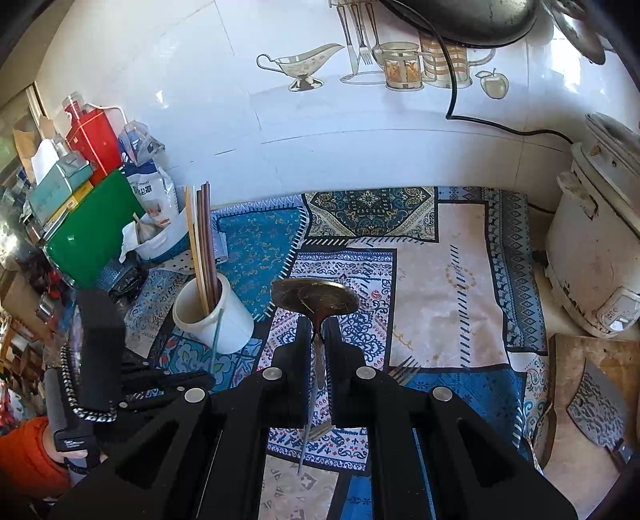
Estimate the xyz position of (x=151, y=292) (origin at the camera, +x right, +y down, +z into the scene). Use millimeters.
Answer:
(-355, 61, 457)

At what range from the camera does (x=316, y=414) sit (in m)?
0.257

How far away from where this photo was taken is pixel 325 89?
299mm

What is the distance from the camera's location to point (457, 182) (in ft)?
1.152

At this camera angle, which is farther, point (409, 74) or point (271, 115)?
point (271, 115)

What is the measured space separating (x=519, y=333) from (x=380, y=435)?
32.0 centimetres

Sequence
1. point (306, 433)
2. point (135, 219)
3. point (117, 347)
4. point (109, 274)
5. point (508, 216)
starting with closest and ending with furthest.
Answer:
point (117, 347)
point (306, 433)
point (508, 216)
point (109, 274)
point (135, 219)

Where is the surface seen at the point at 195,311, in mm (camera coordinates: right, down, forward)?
(-170, 67, 326)

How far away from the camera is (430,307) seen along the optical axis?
30.9 centimetres

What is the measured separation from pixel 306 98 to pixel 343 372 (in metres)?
0.379

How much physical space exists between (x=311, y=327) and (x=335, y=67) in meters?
0.348

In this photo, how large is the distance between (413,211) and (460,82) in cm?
24.4

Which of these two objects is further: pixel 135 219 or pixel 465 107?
pixel 135 219

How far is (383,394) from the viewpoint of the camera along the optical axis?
6.6cm

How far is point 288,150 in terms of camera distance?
0.402 metres

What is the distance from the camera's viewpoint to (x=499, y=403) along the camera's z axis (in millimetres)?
195

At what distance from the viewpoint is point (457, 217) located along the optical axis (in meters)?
0.375

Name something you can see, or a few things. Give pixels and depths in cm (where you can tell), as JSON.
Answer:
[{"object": "patterned cloth", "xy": [440, 280], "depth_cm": 33.2}, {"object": "fork tines", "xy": [402, 372], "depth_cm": 26.5}, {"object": "green board", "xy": [92, 228]}, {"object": "cup", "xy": [224, 324], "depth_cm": 29.2}, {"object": "brass spoon", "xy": [314, 298], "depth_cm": 11.1}, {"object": "white rice cooker", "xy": [596, 260]}]
